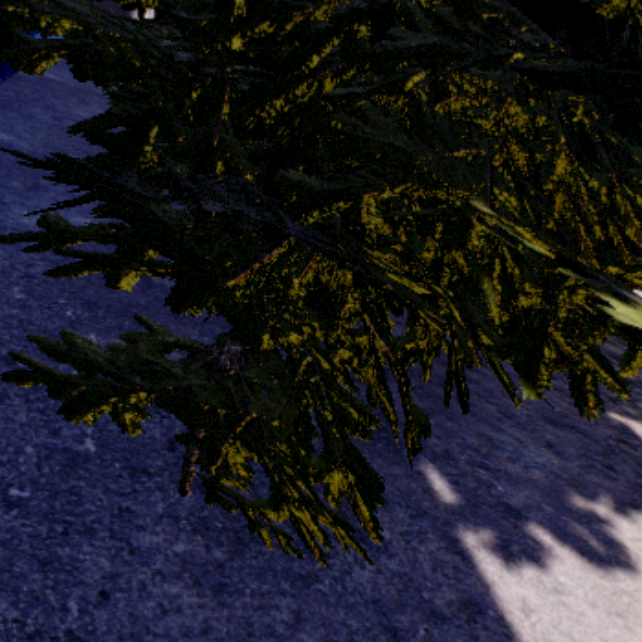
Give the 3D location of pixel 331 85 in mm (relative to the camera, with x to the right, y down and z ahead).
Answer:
(53, -1166, 2831)

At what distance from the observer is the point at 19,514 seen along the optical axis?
2.53 m

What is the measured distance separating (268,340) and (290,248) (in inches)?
31.1

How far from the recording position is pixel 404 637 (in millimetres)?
2673

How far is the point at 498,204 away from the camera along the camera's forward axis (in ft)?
10.3

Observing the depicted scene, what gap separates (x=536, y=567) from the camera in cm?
339

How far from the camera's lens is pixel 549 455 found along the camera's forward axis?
4.58 metres

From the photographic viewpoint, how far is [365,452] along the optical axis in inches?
149

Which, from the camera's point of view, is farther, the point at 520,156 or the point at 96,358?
the point at 520,156

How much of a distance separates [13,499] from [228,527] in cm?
95

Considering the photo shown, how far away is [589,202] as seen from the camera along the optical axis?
10.9 feet

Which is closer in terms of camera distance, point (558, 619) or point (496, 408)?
point (558, 619)

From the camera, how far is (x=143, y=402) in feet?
7.27

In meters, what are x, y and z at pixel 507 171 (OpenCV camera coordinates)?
(1.08, -0.87, 3.35)

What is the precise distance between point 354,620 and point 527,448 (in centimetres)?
242

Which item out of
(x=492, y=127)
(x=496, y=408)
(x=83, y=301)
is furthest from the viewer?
(x=496, y=408)

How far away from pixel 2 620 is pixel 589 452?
4.32 meters

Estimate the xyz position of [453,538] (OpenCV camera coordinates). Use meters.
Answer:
(0.75, 1.21, 3.36)

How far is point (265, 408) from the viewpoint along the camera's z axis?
2584mm

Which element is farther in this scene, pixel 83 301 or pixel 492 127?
pixel 83 301

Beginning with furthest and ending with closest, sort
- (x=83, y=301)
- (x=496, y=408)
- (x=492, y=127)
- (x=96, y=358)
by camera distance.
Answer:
1. (x=496, y=408)
2. (x=83, y=301)
3. (x=492, y=127)
4. (x=96, y=358)

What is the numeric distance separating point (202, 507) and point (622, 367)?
2.28m

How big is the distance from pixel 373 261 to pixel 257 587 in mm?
1529
